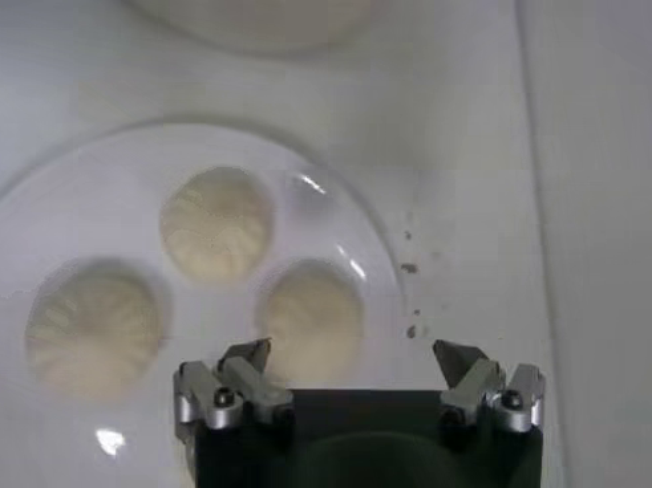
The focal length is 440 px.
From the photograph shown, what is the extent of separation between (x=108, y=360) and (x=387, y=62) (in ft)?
1.086

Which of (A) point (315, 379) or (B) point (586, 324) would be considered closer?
(A) point (315, 379)

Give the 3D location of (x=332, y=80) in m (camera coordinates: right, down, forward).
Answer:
(0.006, -0.141, 0.375)

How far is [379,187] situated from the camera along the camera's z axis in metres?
0.372

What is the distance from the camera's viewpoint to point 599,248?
0.387 m

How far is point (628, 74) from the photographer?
14.19 inches

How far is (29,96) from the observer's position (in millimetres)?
315

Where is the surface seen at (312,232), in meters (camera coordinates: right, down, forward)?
(-0.010, -0.009, 0.346)

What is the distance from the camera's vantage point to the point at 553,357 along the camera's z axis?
389 mm

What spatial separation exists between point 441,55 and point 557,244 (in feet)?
0.689

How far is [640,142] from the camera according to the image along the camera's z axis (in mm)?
350

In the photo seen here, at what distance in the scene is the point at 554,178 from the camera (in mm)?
418

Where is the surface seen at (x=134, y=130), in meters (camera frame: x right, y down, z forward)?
(-0.135, -0.080, 0.308)

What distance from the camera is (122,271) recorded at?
1.014 feet

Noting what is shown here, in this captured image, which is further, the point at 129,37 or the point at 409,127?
the point at 409,127

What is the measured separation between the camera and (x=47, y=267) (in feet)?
0.963

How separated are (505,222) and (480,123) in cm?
9.5

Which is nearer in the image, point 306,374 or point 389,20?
point 306,374

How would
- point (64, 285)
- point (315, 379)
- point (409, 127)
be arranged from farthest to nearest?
1. point (409, 127)
2. point (315, 379)
3. point (64, 285)

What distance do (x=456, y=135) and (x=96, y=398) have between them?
14.10 inches

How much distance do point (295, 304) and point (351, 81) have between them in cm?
19.9

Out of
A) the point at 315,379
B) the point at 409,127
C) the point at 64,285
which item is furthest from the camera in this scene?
the point at 409,127

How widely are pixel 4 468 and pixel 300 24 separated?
0.390 m
